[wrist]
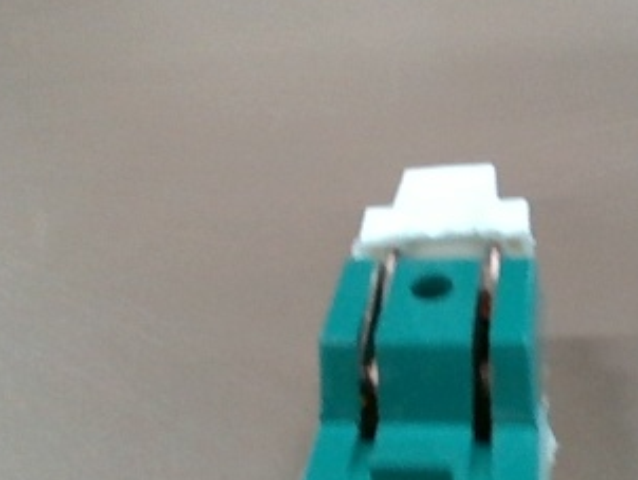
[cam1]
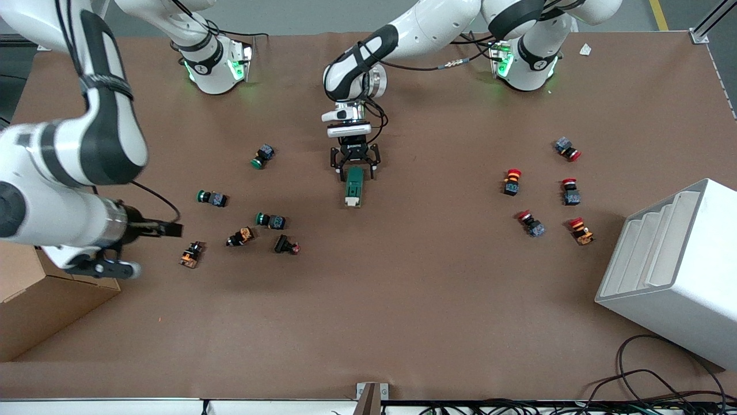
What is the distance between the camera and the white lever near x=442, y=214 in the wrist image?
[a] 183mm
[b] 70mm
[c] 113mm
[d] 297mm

[a]

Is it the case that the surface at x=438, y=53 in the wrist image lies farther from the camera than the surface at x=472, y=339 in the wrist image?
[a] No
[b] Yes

[b]

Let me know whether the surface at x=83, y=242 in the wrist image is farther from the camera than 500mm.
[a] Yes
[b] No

[b]

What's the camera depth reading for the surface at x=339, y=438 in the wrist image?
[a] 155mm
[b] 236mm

[a]

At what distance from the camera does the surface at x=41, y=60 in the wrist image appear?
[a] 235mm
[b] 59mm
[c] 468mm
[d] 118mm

[c]

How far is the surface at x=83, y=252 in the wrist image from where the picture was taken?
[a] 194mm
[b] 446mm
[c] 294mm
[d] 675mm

[c]

